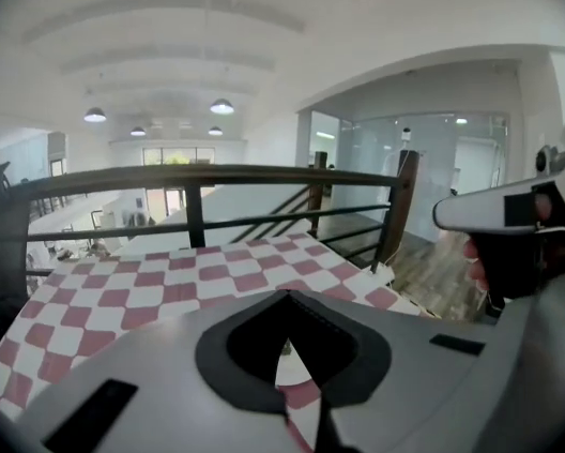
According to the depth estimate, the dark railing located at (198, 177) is 1.7 feet from the camera.
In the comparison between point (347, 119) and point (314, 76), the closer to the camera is point (314, 76).
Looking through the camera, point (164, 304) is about 1.0 feet away.
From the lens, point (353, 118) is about 10.5 feet away.
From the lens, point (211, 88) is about 11.4 feet away.
